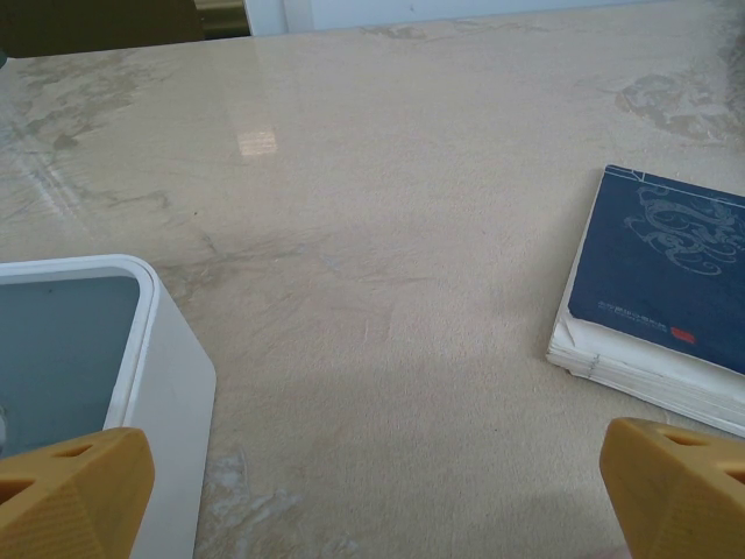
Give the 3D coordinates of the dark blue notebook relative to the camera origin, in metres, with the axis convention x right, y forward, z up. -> (0.119, 0.182, 0.002)
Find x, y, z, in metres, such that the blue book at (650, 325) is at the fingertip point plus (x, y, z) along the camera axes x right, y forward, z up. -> (0.097, 0.063, 0.017)
